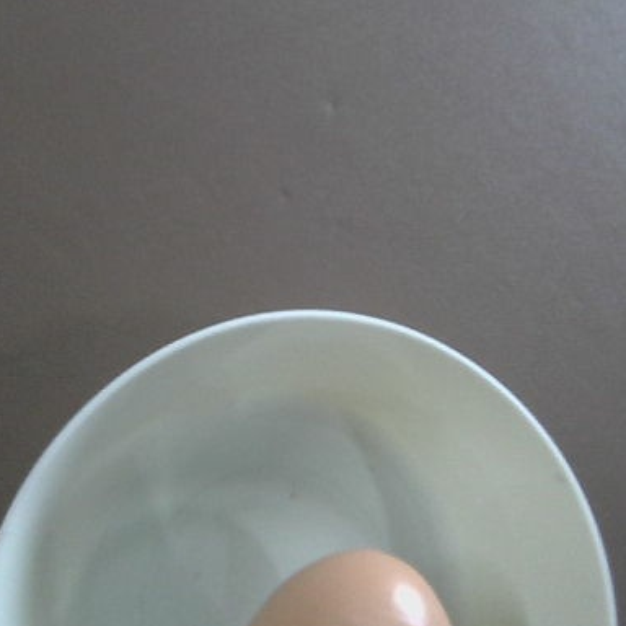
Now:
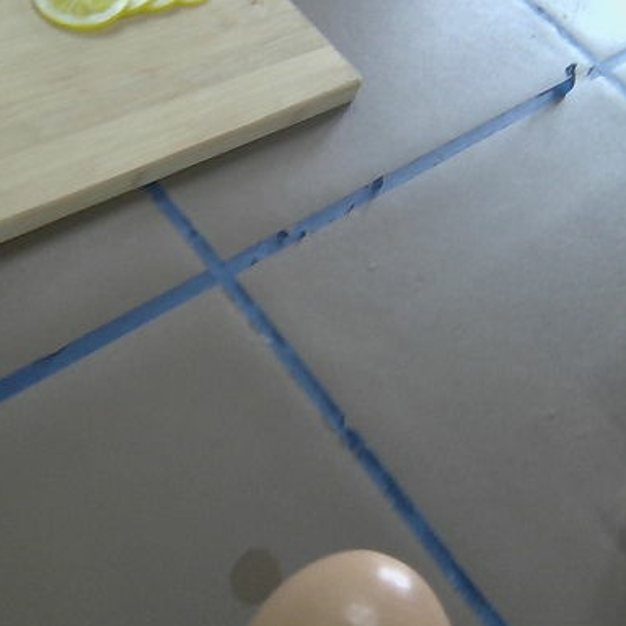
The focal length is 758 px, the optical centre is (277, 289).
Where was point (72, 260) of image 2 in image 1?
out of view
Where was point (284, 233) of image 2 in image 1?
out of view
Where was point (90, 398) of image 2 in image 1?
out of view
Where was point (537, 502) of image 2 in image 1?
out of view
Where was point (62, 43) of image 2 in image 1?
out of view
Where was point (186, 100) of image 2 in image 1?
out of view
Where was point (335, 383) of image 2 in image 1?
out of view
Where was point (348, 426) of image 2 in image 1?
out of view
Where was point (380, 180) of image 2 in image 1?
out of view
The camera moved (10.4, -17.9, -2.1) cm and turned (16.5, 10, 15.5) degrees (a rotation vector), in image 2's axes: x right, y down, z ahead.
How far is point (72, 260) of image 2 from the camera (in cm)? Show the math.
Match in image 1: out of view, so can't triangulate
Estimated depth ≈ 37.5 cm
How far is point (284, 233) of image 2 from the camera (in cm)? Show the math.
Match in image 1: out of view, so can't triangulate
Estimated depth ≈ 41.9 cm
